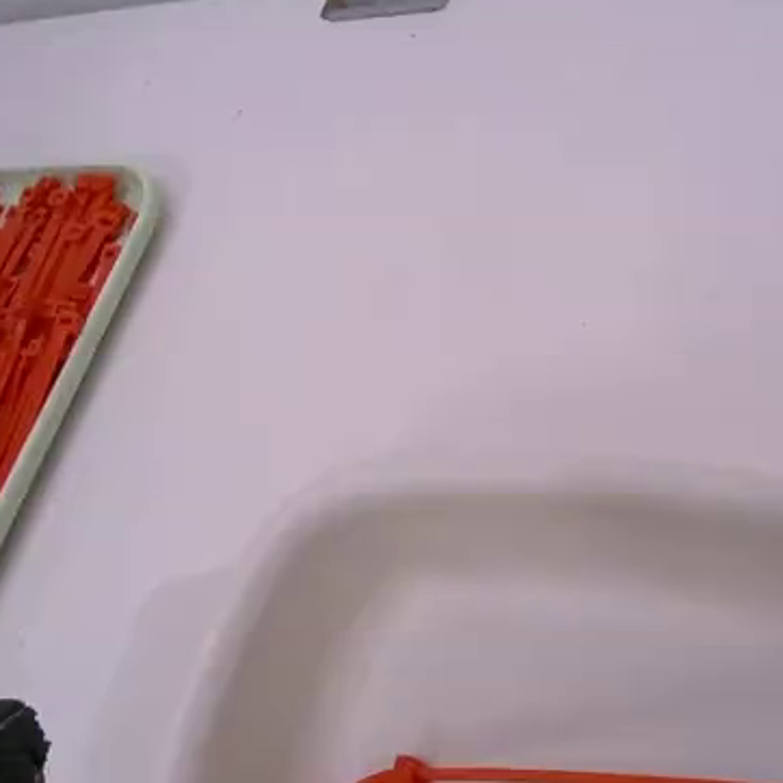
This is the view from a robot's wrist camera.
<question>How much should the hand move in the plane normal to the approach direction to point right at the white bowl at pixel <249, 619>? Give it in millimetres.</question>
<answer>left 50 mm, down 62 mm</answer>
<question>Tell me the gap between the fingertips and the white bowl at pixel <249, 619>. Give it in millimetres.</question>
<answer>approximately 128 mm</answer>
